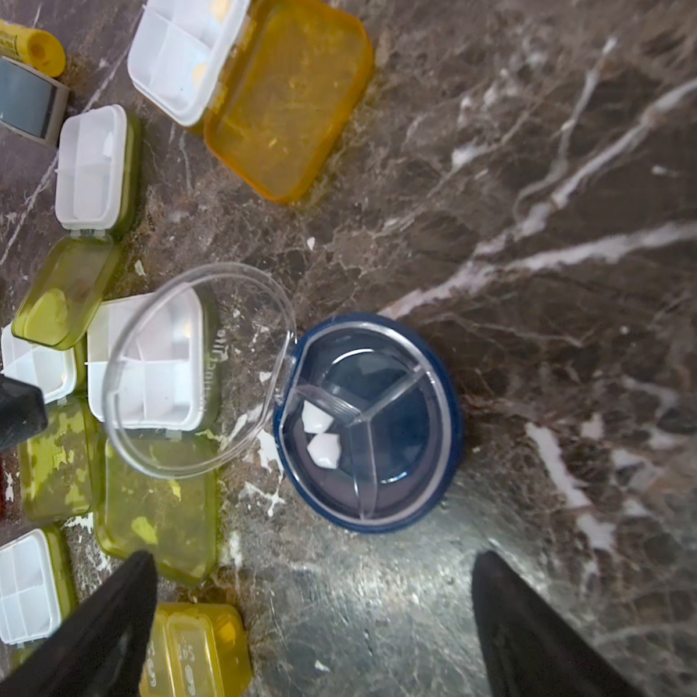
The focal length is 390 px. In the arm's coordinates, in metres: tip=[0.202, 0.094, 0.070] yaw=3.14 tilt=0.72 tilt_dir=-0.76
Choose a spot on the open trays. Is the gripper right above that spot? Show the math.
Open trays: at (90, 168)
Going straight down, the gripper lands at: (385, 508)
Gap right in the picture ≈ -0.185 m
Gap up in the picture ≈ 0.152 m
Picture right, in the arm's axes = (cos(yaw), sin(yaw)) = (cos(3.14), sin(3.14)) = (-1.000, 0.002)
Picture up, in the arm's axes = (-sin(yaw), cos(yaw)) = (-0.002, -1.000)
Move = gap right × picture right + gap up × picture up = -0.185 × (-1.000, 0.002) + 0.152 × (-0.002, -1.000) = (0.185, -0.152) m
Goal = tip + move = (0.202, 0.094) + (0.185, -0.152) = (0.387, -0.058) m
Length of the move = √(0.185² + (-0.152)²) = 0.239 m
Lined up (within 0.02 m)? 0.239 ≥ 0.02, so no
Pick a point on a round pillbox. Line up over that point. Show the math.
Round pillbox: at (384, 434)
Going straight down, the gripper lands at: (385, 508)
Gap right in the picture ≈ -0.003 m
Gap up in the picture ≈ 0.022 m
Picture right, in the arm's axes = (cos(yaw), sin(yaw)) = (cos(3.14), sin(3.14)) = (-1.000, 0.002)
Picture up, in the arm's axes = (-sin(yaw), cos(yaw)) = (-0.002, -1.000)
Move = gap right × picture right + gap up × picture up = -0.003 × (-1.000, 0.002) + 0.022 × (-0.002, -1.000) = (0.003, -0.022) m
Goal = tip + move = (0.202, 0.094) + (0.003, -0.022) = (0.205, 0.072) m
Length of the move = √(0.003² + (-0.022)²) = 0.022 m
Lined up to begin with (within 0.02 m)? 0.022 ≥ 0.02, so no
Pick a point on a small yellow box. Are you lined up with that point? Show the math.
Small yellow box: at (197, 652)
Going straight down, the gripper lands at: (385, 508)
Gap right in the picture ≈ -0.085 m
Gap up in the picture ≈ -0.075 m
Picture right, in the arm's axes = (cos(yaw), sin(yaw)) = (cos(3.14), sin(3.14)) = (-1.000, 0.002)
Picture up, in the arm's axes = (-sin(yaw), cos(yaw)) = (-0.002, -1.000)
Move = gap right × picture right + gap up × picture up = -0.085 × (-1.000, 0.002) + (-0.075) × (-0.002, -1.000) = (0.085, 0.075) m
Goal = tip + move = (0.202, 0.094) + (0.085, 0.075) = (0.287, 0.169) m
Length of the move = √(0.085² + 0.075²) = 0.113 m
Lined up (within 0.02 m)? 0.113 ≥ 0.02, so no
